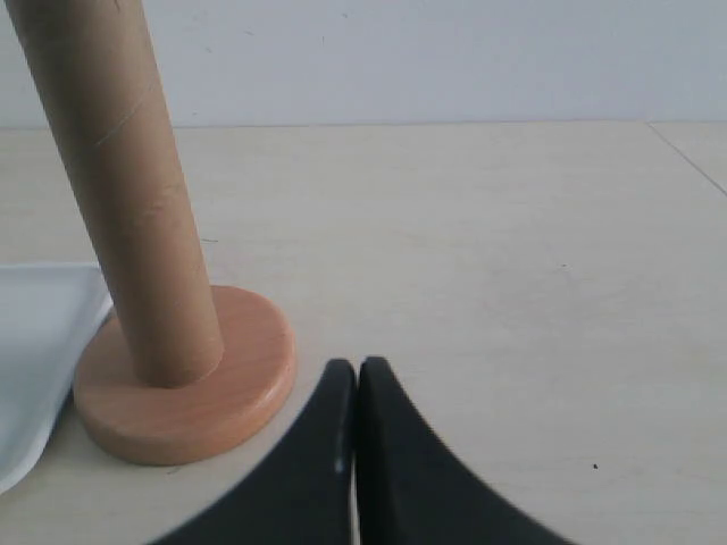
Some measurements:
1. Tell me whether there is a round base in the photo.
Yes, there is a round base on the left side of the photo.
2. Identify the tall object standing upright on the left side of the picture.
A brown cardboard-like tube
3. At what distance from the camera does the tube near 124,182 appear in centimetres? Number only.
23.6
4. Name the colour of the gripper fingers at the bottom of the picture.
Black
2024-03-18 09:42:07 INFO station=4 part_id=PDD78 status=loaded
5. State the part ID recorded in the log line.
The part ID recorded in the log line is PDD78.
